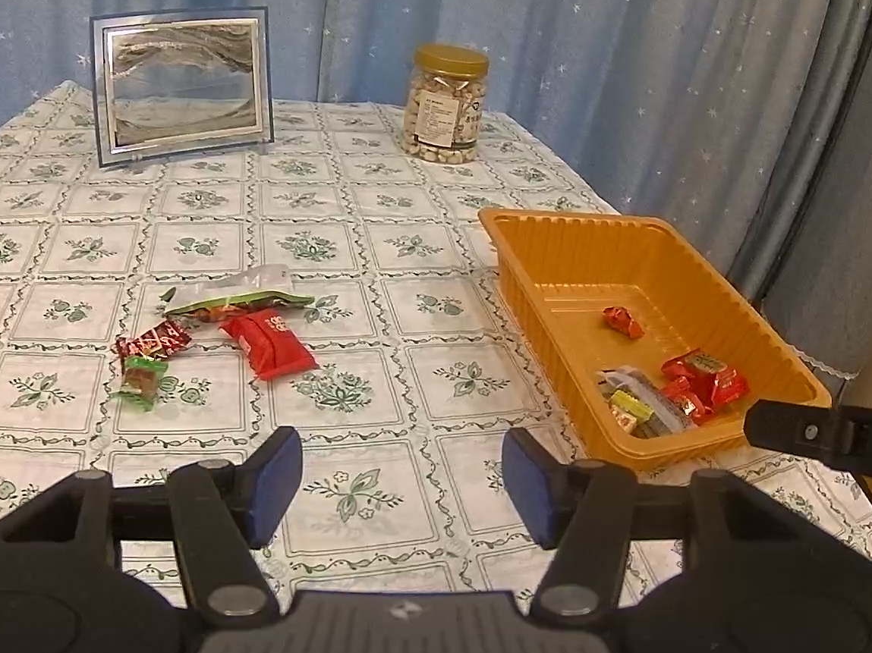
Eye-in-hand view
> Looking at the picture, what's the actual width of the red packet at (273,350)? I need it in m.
Approximately 0.04 metres.
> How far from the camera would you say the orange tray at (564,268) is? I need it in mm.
Its depth is about 522 millimetres.
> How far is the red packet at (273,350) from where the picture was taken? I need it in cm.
Somewhere near 37 centimetres.
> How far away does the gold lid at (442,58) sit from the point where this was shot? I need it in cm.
That's 66 centimetres.
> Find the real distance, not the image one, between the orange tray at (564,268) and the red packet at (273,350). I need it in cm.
Looks like 29 centimetres.
